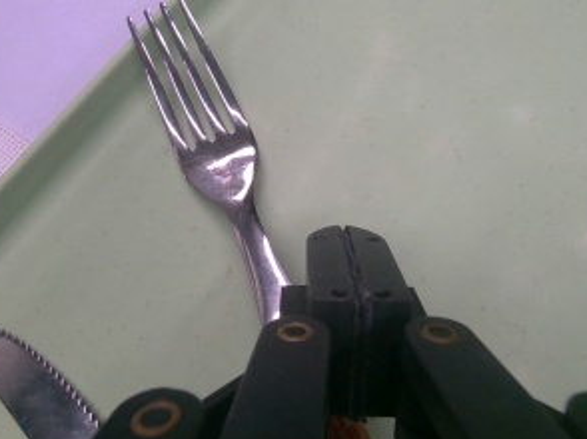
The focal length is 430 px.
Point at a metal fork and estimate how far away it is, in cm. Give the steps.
Location: (216, 150)
Edges: (186, 175), (256, 146)
Size in the image = sqrt((256 - 186)**2 + (175 - 146)**2) = 76 px
Real size ~ 2.3 cm
Depth = focal length * real size / size in the image = 430 * 2.3 / 76 = 13.0 cm
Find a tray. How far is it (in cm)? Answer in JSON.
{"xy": [484, 128], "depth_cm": 13.4}
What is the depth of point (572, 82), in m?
0.14
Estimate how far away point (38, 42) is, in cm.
15.5
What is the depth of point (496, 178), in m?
0.13
